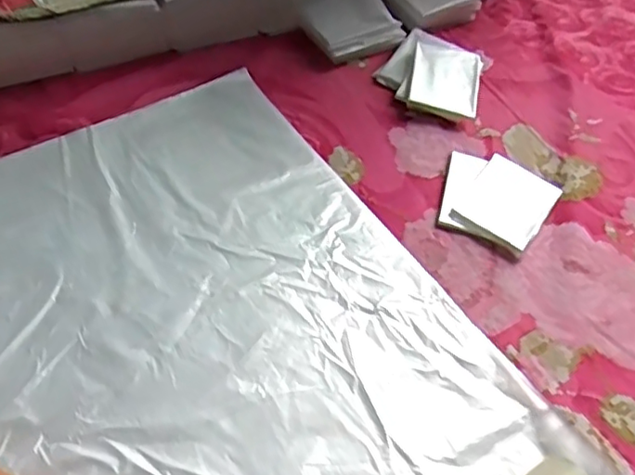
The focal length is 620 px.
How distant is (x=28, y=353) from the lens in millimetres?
382

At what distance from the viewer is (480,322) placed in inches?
17.24

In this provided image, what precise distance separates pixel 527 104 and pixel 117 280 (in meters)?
0.403

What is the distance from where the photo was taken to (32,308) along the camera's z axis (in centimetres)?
40.2

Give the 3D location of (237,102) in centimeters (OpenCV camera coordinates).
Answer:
(-6.8, -11.4, 52.5)

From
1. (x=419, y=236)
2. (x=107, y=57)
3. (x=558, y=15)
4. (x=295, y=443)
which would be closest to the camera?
(x=295, y=443)

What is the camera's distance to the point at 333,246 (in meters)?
0.458

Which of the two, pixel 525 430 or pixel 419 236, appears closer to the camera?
pixel 525 430

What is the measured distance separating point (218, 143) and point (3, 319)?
0.206 metres

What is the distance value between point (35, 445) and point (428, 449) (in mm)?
229

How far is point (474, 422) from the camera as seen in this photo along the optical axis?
1.286 ft

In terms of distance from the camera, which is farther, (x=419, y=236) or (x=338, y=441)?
(x=419, y=236)

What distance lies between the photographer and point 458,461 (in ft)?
1.237

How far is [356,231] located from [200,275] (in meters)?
0.122

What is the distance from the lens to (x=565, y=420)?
392 millimetres

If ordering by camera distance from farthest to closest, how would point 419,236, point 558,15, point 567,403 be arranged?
point 558,15 → point 419,236 → point 567,403

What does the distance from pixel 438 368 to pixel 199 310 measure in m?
0.164

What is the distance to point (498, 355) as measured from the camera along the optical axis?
421 mm

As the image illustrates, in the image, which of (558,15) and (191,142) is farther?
(558,15)

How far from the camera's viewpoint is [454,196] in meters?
0.497

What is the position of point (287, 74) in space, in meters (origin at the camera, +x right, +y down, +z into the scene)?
(-0.028, -0.149, 0.568)

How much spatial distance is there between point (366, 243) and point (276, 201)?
7.8cm

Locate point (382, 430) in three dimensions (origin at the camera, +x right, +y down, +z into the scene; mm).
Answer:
(40, 118, 381)
